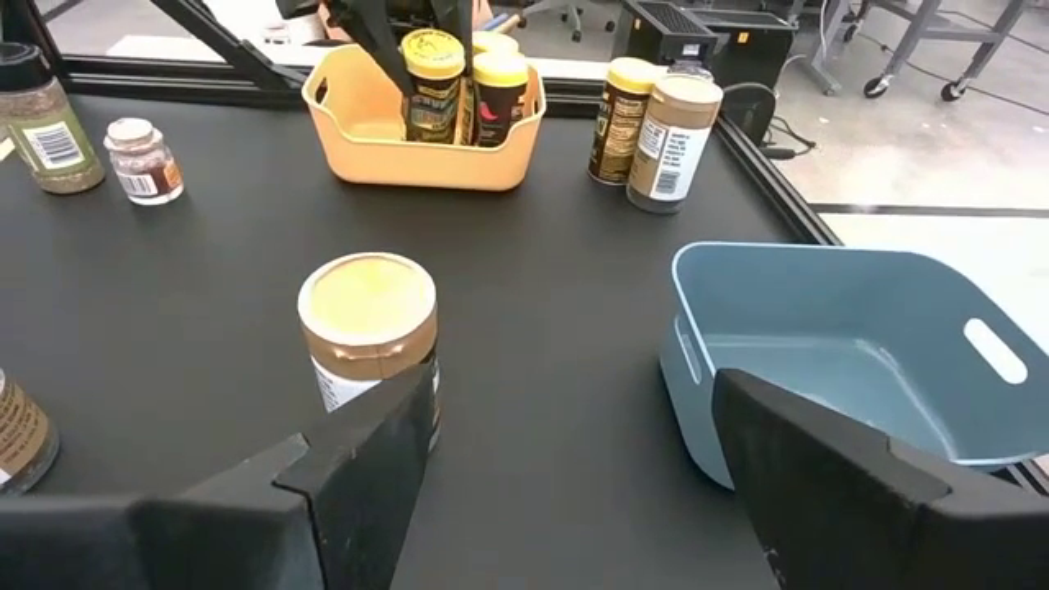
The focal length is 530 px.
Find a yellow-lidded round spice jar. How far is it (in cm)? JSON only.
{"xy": [369, 294], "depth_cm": 23.2}
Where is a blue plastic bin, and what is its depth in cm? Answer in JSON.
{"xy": [846, 322], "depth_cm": 38.9}
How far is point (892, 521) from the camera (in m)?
0.062
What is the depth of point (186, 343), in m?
0.337
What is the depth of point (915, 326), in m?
0.368
